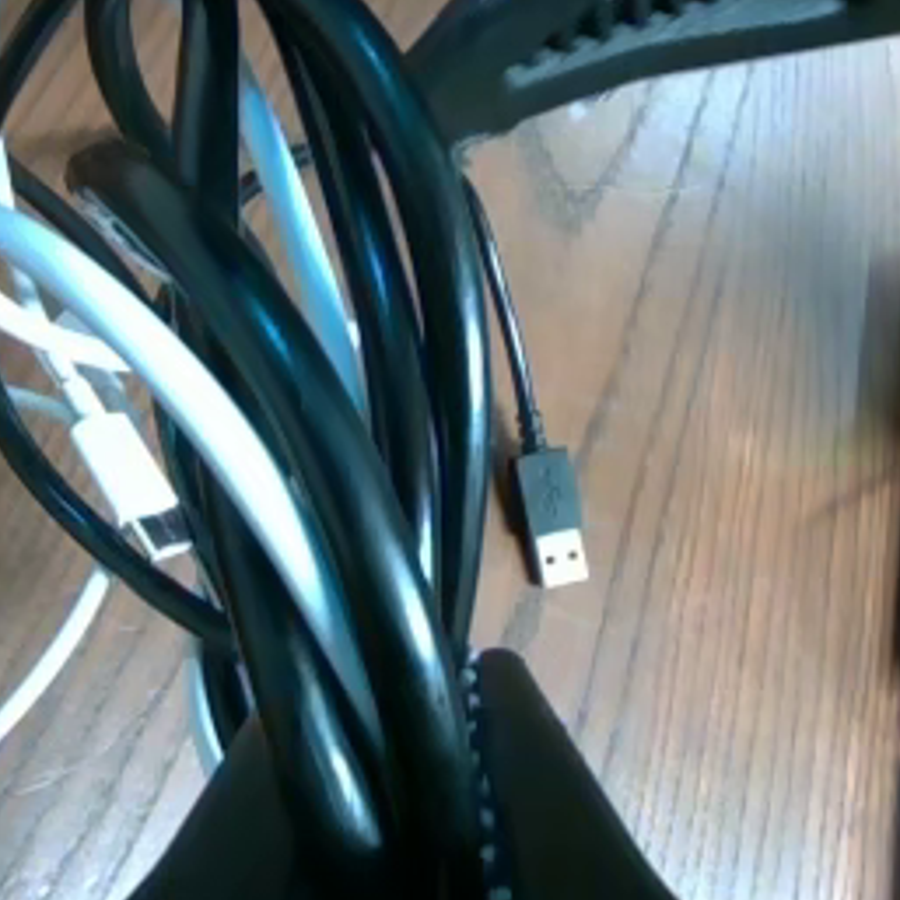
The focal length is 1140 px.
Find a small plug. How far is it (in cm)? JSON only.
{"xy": [551, 502], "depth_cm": 28.6}
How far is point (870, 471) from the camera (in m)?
0.38
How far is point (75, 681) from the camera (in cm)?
21.5
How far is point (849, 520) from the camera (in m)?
0.36
